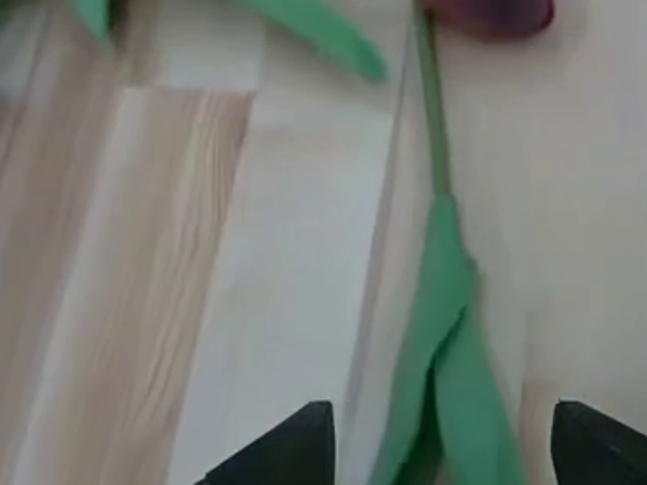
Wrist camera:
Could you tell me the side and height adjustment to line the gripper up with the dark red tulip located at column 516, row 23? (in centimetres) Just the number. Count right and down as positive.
(+2.4, -7.8)
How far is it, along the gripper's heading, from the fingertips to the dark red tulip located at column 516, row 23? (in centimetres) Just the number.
8.5
